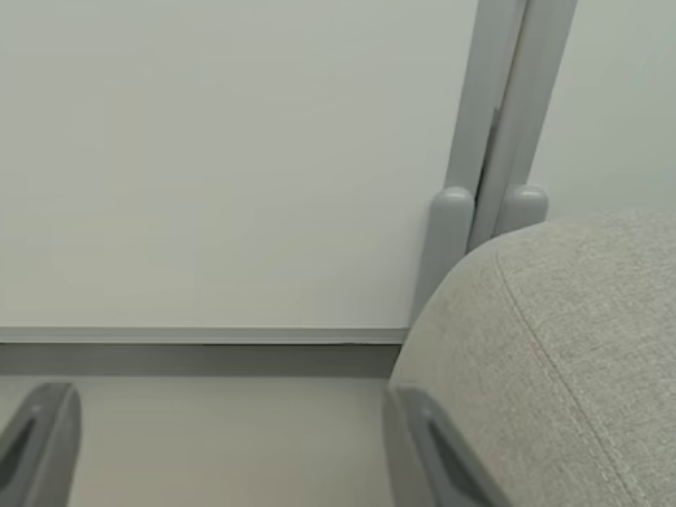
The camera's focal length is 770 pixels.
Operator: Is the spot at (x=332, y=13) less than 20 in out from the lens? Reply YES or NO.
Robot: NO
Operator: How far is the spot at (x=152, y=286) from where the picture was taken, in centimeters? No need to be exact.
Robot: 76
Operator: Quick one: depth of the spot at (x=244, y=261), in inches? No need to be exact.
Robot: 30
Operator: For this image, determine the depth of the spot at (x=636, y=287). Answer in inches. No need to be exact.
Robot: 16
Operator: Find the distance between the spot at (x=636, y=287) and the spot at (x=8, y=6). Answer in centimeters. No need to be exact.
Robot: 51
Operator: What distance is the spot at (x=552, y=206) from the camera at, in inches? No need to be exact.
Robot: 31
